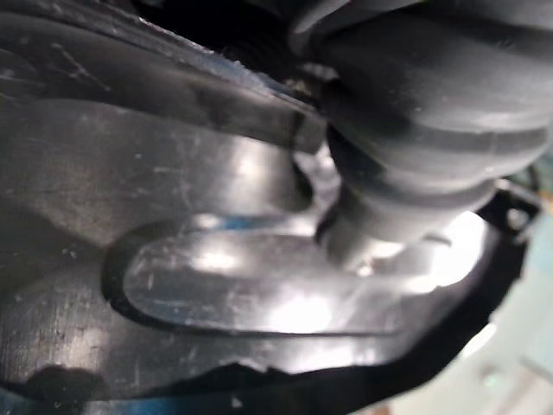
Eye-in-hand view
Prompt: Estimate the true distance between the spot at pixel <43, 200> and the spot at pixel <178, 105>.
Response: 6 centimetres

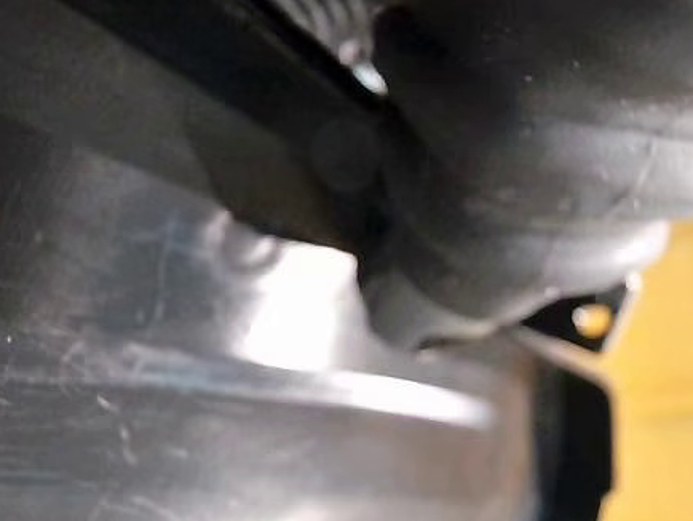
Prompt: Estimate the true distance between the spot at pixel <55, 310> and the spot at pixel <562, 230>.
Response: 10 centimetres

